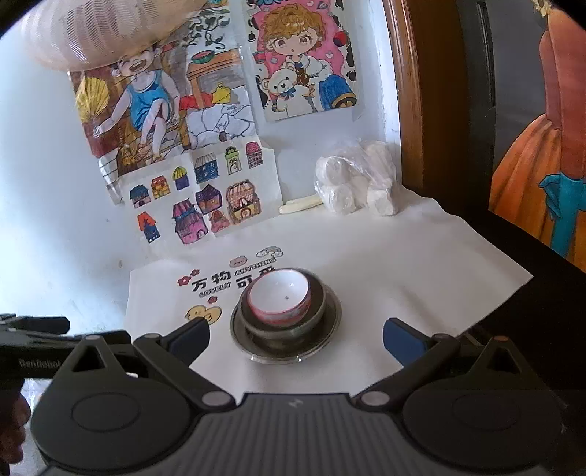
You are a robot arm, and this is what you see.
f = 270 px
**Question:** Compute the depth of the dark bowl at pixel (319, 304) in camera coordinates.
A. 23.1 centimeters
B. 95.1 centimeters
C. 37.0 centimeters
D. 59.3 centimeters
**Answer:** C.

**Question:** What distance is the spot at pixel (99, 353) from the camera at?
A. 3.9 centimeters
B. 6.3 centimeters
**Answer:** B.

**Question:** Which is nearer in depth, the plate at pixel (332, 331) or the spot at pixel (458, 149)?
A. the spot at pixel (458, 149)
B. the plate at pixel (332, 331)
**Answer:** B.

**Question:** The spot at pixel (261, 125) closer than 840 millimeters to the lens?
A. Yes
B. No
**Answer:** A.

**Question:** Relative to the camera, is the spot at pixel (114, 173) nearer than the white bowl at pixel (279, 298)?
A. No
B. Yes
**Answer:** A.

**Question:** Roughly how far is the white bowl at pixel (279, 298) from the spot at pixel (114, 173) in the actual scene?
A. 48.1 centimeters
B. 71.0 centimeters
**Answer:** A.

